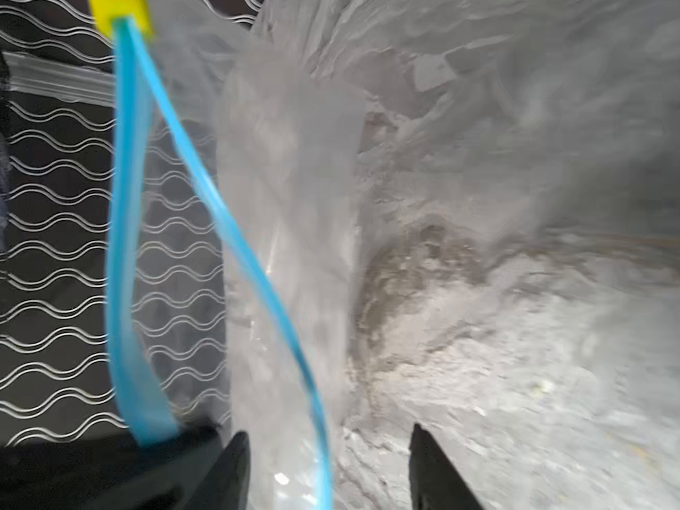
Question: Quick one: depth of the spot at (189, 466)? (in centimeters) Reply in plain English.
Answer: Looking through the camera, the spot at (189, 466) is about 10.6 cm away.

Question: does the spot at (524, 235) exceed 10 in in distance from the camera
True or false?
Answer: false

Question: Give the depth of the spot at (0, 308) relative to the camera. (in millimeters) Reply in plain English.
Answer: In this image, the depth of the spot at (0, 308) is roughly 464 mm.

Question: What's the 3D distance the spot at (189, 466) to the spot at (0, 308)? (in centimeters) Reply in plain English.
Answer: The vector from the spot at (189, 466) to the spot at (0, 308) has a length of 55.4 cm.

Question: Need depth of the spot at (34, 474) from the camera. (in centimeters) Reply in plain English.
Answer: The estimated depth of the spot at (34, 474) from the camera is 8.6 cm.

